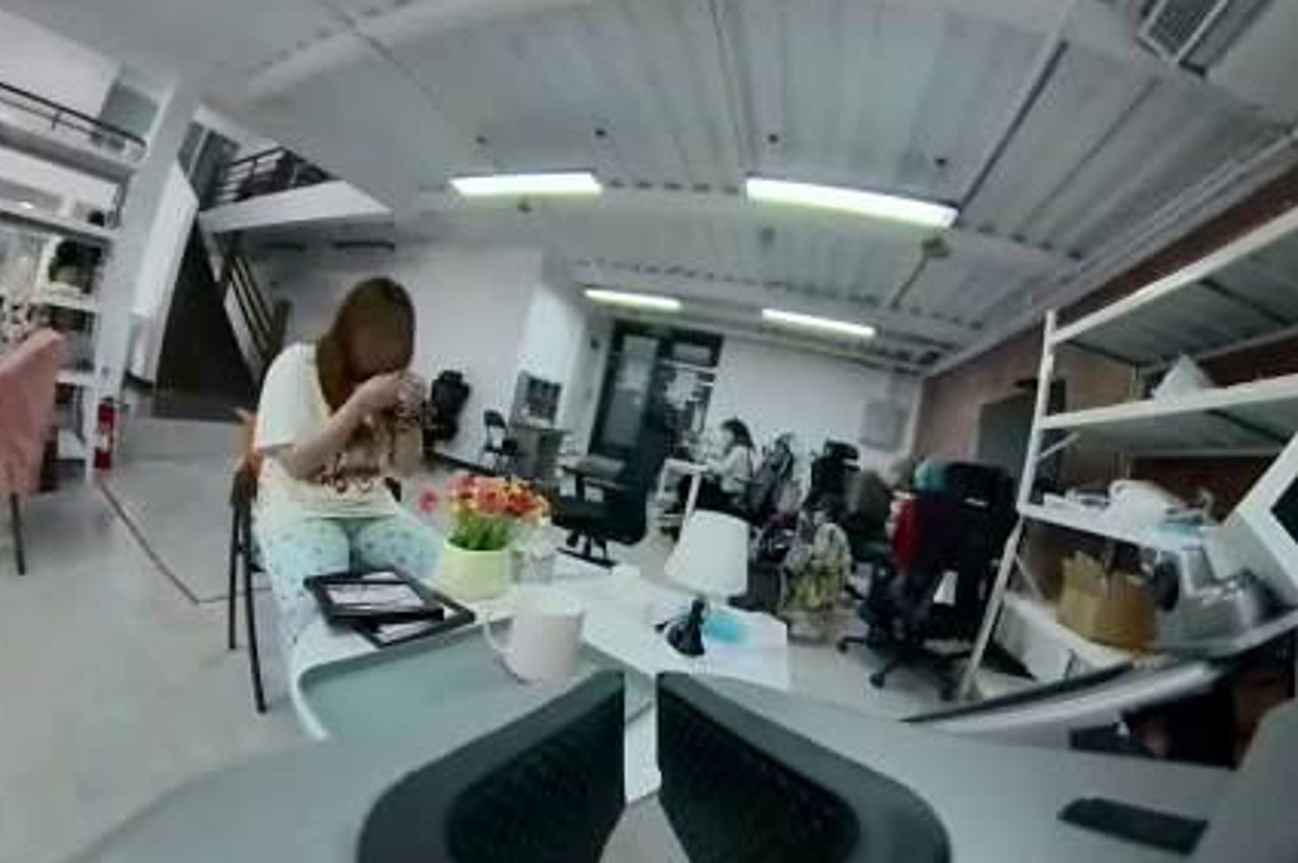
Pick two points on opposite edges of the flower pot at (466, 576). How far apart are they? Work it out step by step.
Physical span ≈ 11.2 cm
Opposite edges: (436, 572), (510, 576)
Span in pixels = √((510 − 436)² + (576 − 572)²) = 74 px
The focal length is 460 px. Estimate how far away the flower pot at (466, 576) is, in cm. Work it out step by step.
Depth = focal length × physical span ÷ span in pixels = 460 × 11.2 ÷ 74 = 69.6 cm
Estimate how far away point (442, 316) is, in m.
5.148
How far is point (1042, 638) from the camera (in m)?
2.110
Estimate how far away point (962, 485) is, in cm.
188.2
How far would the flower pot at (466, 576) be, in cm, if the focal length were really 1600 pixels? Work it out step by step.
Depth = focal length × physical span ÷ span in pixels = 1600 × 11.2 ÷ 74 = 242.2 cm
